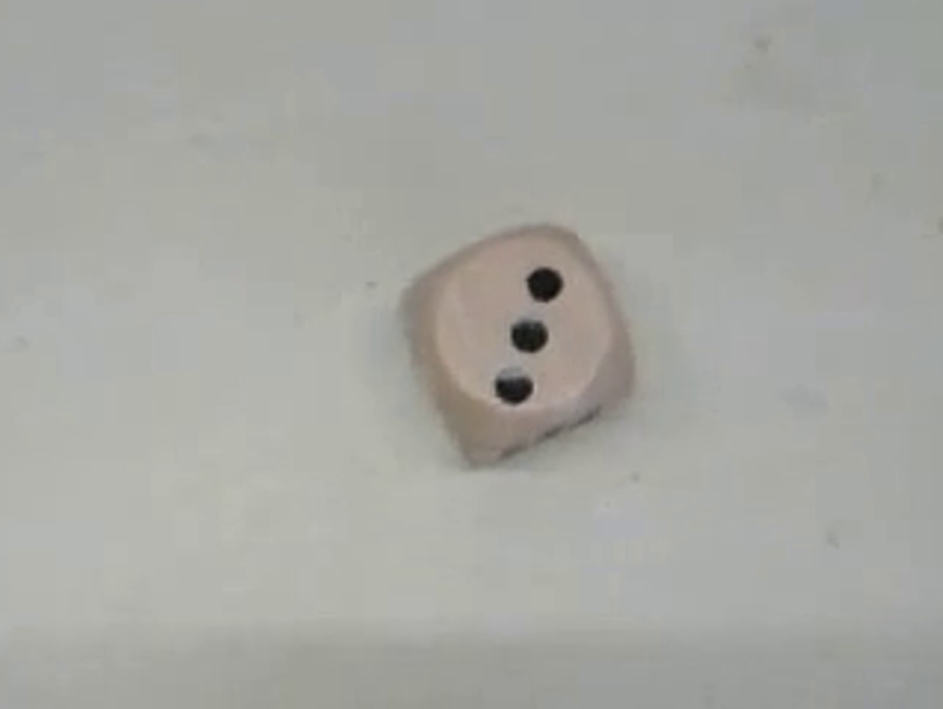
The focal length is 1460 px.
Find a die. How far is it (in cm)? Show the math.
Pixel: (514, 324)
Edges: (427, 384), (612, 291)
Apparent size = √((612 - 427)² + (384 - 291)²) = 207 px
Physical size ≈ 3.0 cm
Depth = focal length × physical size / apparent size = 1460 × 3.0 / 207 = 21.2 cm
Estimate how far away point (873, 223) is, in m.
0.241
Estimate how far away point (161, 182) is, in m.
0.251
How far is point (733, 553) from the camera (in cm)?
24.1
